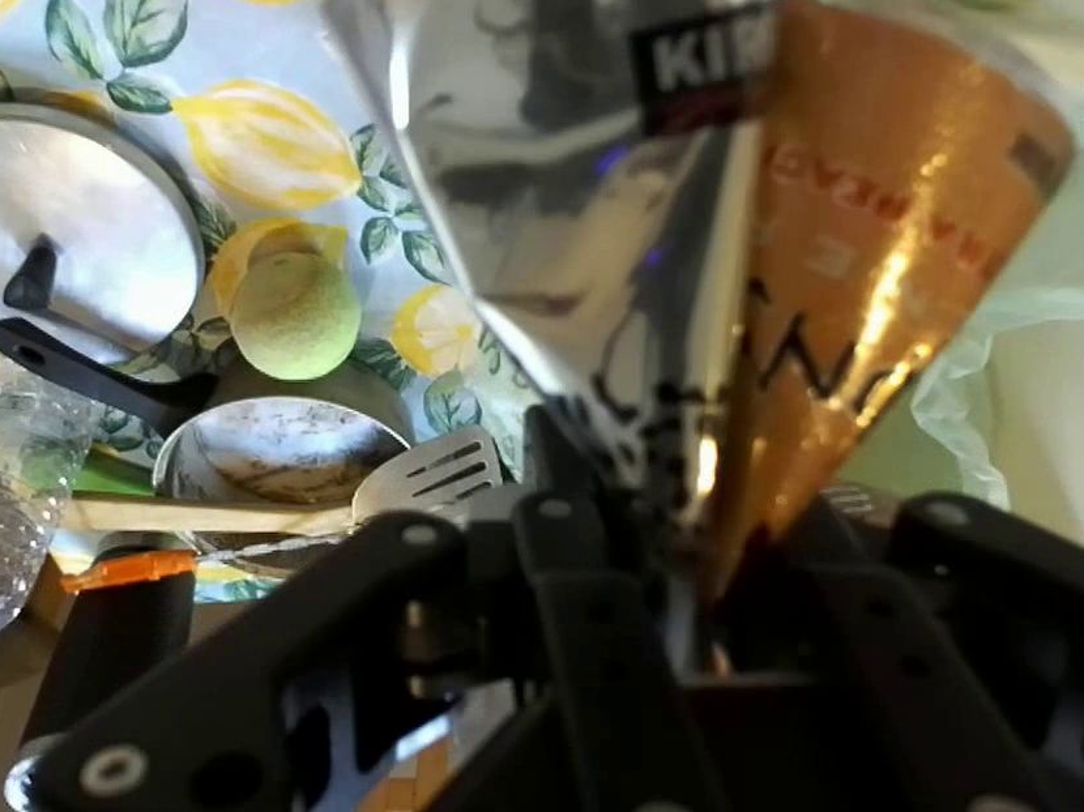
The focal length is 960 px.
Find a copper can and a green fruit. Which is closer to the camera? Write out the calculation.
Copper can: pixel (917, 135), depth: about 11.5 cm
Green fruit: pixel (295, 317), depth: about 47.3 cm
Depths: 11.5 < 47.3
Answer: copper can
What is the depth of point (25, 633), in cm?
134.0
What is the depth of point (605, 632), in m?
0.095
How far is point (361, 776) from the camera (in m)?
0.108
